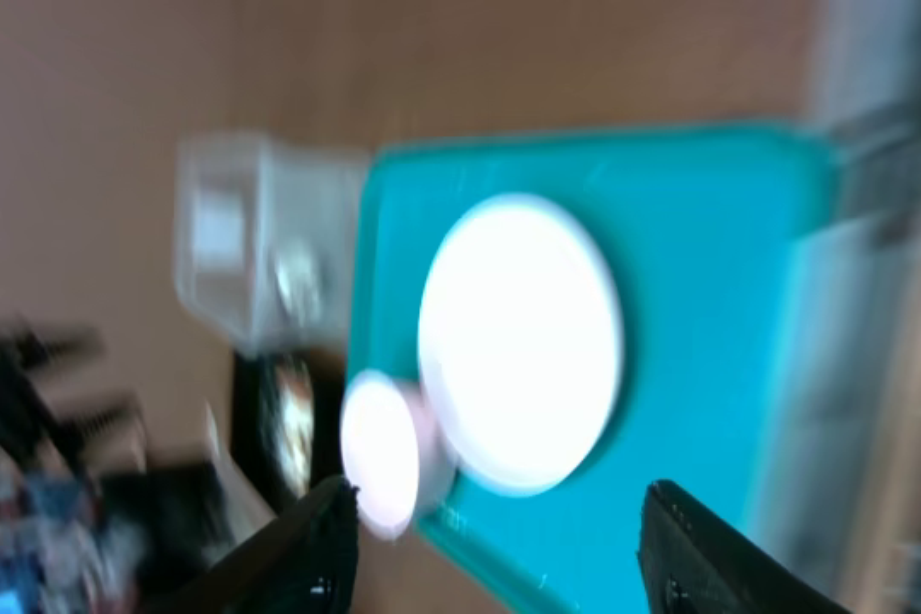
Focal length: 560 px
Input: distance camera the teal tray at x=696, y=202
Output: Approximately 27.8 cm
Input: Sideways and up-down adjustment to point the claw at the teal tray at x=696, y=202?
Output: Right: 9.9 cm, up: 0.3 cm
